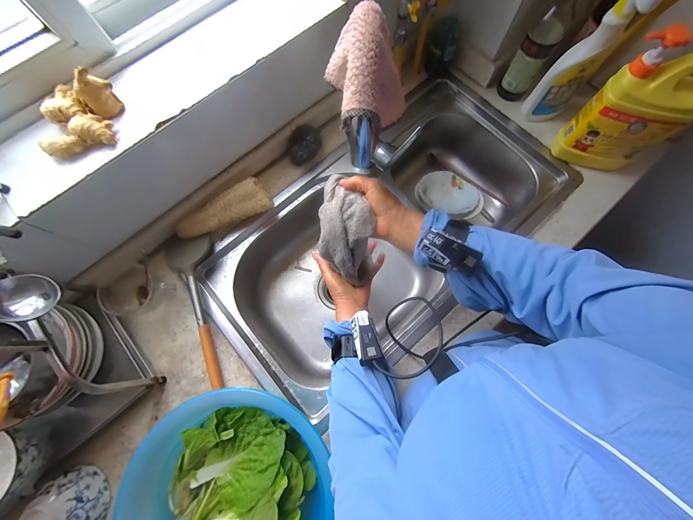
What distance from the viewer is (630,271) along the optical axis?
28.4 cm

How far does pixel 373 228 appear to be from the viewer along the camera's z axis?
0.398 metres

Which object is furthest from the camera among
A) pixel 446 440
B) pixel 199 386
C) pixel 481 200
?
pixel 481 200

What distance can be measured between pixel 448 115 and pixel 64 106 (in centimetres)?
74.1

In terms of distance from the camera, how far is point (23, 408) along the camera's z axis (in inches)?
16.74

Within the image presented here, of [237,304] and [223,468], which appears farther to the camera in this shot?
[237,304]

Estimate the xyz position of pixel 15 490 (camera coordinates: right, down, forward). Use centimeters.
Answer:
(-48.6, 33.8, 43.0)

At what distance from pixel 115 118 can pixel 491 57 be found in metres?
0.751

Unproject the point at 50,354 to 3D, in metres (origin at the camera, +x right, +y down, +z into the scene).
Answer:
(-0.387, 0.123, 0.382)

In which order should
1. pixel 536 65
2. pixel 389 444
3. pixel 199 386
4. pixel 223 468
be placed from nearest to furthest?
pixel 389 444 < pixel 223 468 < pixel 199 386 < pixel 536 65

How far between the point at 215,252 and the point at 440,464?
0.551m

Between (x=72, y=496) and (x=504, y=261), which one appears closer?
(x=504, y=261)

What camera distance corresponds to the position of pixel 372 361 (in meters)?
0.380

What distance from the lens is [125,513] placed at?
40.1cm

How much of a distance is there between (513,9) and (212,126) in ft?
2.424

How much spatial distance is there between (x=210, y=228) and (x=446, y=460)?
54.3 centimetres

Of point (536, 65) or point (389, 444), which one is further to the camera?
point (536, 65)

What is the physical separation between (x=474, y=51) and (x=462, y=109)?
0.119 m

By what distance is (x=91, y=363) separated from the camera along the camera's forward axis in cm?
48.9

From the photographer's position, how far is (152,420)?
20.79 inches

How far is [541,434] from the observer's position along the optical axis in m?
0.184

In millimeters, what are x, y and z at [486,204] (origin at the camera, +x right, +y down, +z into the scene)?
(376, -150, 786)

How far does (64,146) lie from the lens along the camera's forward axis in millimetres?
412
